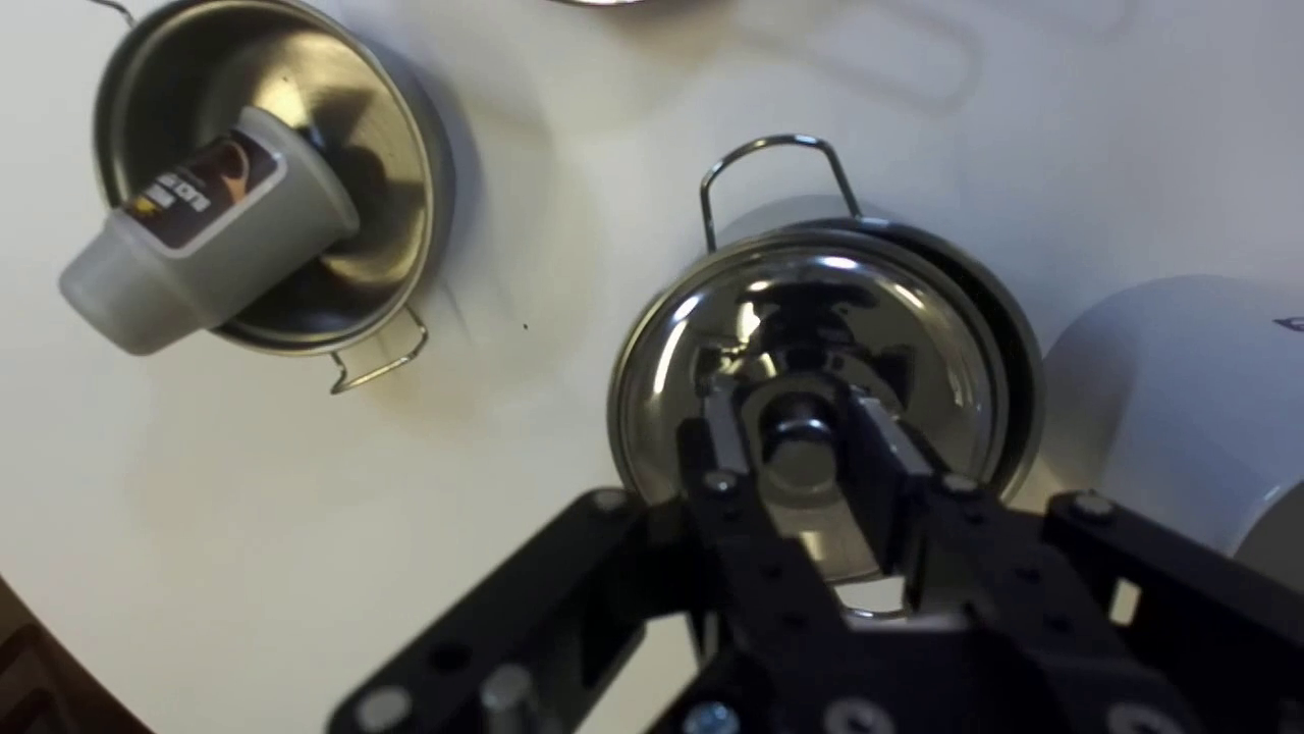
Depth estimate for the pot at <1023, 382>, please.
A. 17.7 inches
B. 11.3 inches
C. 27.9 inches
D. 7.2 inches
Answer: D.
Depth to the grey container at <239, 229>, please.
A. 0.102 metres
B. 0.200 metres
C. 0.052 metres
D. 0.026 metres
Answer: B.
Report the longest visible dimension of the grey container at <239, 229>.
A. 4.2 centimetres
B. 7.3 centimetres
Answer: B.
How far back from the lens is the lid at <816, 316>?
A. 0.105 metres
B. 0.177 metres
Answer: B.
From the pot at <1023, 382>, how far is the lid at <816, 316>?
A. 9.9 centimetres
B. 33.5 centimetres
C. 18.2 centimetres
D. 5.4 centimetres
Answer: D.
